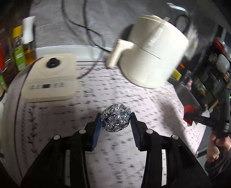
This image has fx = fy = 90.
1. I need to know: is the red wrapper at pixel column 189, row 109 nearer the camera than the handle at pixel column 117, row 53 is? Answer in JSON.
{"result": true}
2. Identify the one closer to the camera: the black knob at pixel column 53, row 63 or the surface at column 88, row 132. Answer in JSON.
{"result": "surface at column 88, row 132"}
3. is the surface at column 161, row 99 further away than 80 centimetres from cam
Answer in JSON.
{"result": false}
